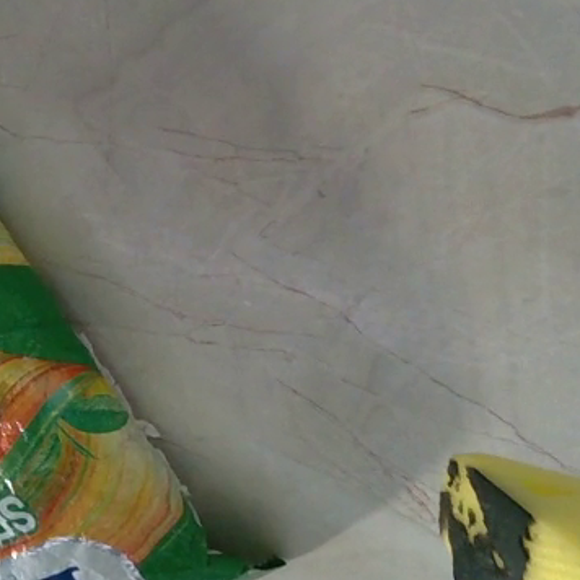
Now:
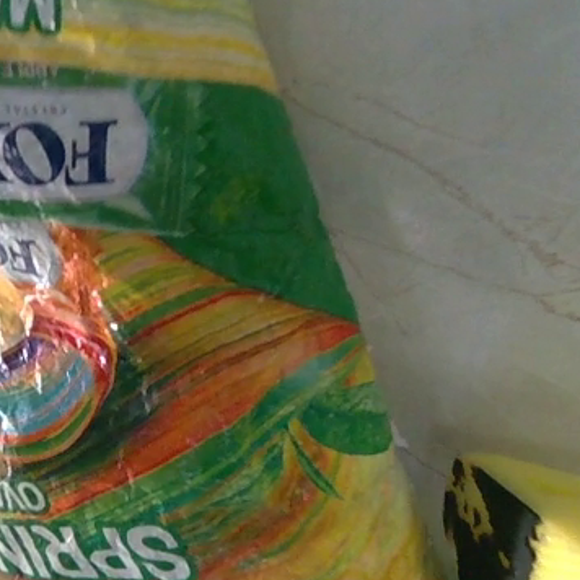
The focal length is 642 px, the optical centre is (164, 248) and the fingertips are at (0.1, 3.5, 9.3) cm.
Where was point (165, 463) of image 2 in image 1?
[4, 456]
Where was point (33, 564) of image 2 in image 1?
out of view
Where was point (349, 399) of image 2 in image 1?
[88, 404]
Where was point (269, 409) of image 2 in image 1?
[45, 415]
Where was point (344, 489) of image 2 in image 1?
[97, 453]
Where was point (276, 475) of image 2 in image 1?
[59, 450]
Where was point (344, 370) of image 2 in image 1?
[81, 389]
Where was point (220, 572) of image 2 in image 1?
[50, 517]
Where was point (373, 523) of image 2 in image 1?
[121, 470]
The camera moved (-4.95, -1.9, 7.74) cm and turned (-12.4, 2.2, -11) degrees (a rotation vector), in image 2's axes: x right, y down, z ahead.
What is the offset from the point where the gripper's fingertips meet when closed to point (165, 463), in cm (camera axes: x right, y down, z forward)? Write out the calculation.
Match in image 1: (4, 456)
Lens distortion: small
With the camera's turn undone = (4, 456) rotated by (12.4, -2.2, 11) degrees = (-38, 278)
Disparity in x = -38 - 165 = -203 px
Pixels from centre = -38 - 164 = -202 px
Depth = (focal length * move right - pixels from centre * move ahead) / disparity = (642 * (-4.95) - (-202) * 7.74) / (-203) = (-3177.9 - (-1563.48)) / (-203) = -1614.42 / (-203) = 8.0 cm
Right of the camera = (x - centre x) * depth / focal length = (165 - 164) * 8.0 / 642 = 0.0 cm
Down from the camera = (y - centre y) * depth / focal length = (463 - 248) * 8.0 / 642 = 2.7 cm
From the fingertips = (right, down, depth) - fingertips = (0.0, 2.7, 8.0) - (0.1, 3.5, 9.3) = (-0.1, -0.8, -1.3) cm
Would the fingertips close on that exact spot? maybe
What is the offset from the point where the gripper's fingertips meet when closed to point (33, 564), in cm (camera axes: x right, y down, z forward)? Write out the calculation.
Match in image 1: out of view, so can't triangulate
Depth ~ 9.6 cm
Right of the camera = (x - centre x) * depth / focal length = (33 - 164) * 9.6 / 642 = -2.0 cm
Down from the camera = (y - centre y) * depth / focal length = (564 - 248) * 9.6 / 642 = 4.7 cm
From the fingertips = (right, down, depth) - fingertips = (-2.0, 4.7, 9.6) - (0.1, 3.5, 9.3) = (-2.1, 1.2, 0.3) cm
Would the fingertips close on that exact spot? maybe
